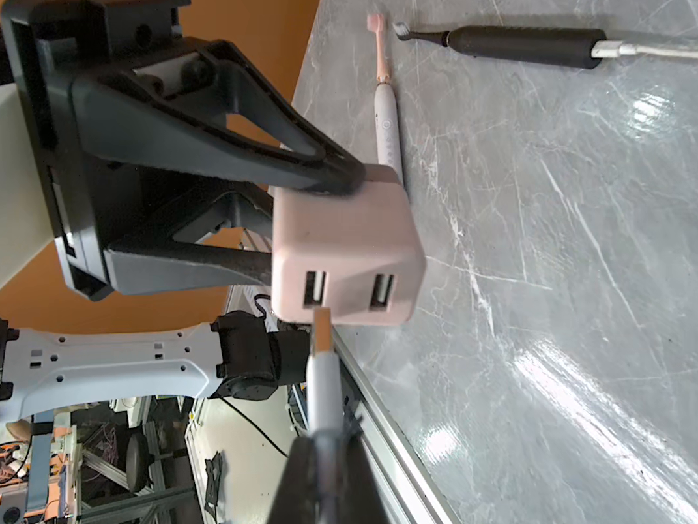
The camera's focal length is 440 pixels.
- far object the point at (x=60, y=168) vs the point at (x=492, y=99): point at (x=492, y=99)
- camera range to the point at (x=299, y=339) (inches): 23
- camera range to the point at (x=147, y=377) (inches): 18
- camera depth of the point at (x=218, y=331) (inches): 21
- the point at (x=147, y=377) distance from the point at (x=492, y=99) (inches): 16
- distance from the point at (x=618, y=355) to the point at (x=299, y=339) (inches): 15
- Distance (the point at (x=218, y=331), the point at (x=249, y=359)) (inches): 2
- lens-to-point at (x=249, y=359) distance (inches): 21
